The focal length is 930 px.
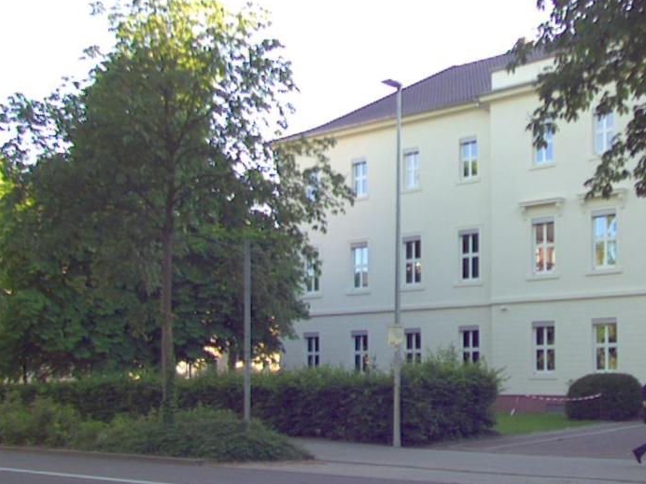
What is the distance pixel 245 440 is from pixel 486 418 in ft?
26.4

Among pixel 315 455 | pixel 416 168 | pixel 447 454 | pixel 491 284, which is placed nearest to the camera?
pixel 315 455

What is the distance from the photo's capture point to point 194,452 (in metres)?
18.0

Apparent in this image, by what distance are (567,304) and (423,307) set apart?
722 cm

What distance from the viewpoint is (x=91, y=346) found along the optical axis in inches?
1273

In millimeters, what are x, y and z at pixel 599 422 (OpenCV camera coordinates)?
(8862, 5603, 29107)

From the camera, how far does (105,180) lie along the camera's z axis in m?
21.7

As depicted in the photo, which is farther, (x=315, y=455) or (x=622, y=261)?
(x=622, y=261)

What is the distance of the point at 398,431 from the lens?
21630mm

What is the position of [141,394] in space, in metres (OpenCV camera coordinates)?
(-5.39, 4.45, 27.64)

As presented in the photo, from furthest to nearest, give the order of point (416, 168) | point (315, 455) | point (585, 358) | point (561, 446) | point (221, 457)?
point (416, 168) → point (585, 358) → point (561, 446) → point (315, 455) → point (221, 457)

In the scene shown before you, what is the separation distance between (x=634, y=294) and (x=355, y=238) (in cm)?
1431

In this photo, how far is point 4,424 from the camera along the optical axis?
22.0 meters

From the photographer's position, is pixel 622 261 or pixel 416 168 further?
pixel 416 168

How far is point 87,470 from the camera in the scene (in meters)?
16.6

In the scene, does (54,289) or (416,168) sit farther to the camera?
(416,168)

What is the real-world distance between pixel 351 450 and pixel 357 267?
23.5m

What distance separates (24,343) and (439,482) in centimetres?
2297

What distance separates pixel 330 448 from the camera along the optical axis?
70.7 ft

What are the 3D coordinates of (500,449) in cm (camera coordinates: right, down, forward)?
(423, 478, 2159)

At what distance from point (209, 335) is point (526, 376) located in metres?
13.0

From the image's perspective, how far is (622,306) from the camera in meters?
34.6

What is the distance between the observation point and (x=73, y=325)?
32469mm
